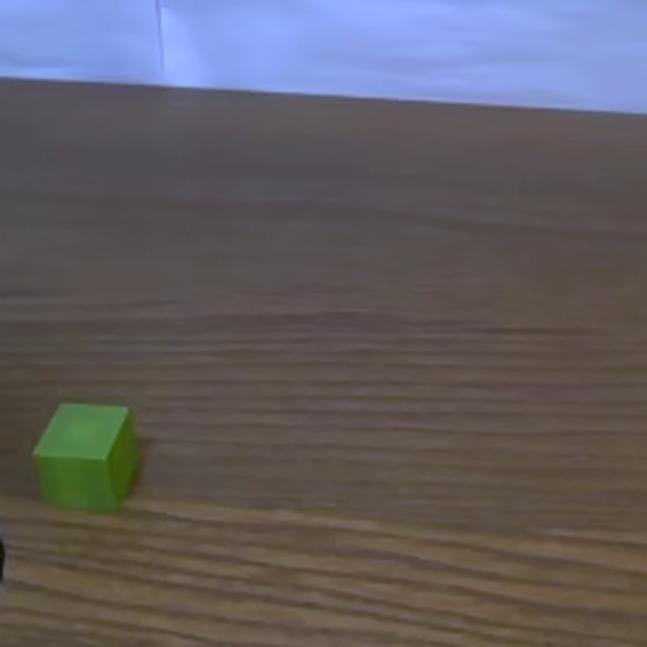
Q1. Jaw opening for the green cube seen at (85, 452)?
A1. around 0.036 m

